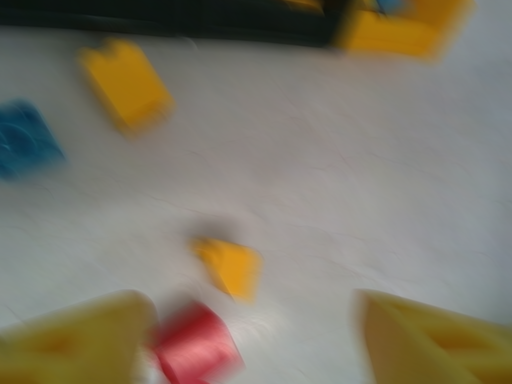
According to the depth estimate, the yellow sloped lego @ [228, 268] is 7.7 inches from the camera.
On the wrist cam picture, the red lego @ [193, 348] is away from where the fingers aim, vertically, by 3.6 inches down.
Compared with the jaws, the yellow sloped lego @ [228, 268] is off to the left.
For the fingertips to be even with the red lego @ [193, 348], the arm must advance 2.2 inches.
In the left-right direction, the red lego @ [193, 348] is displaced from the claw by 1.4 inches left.
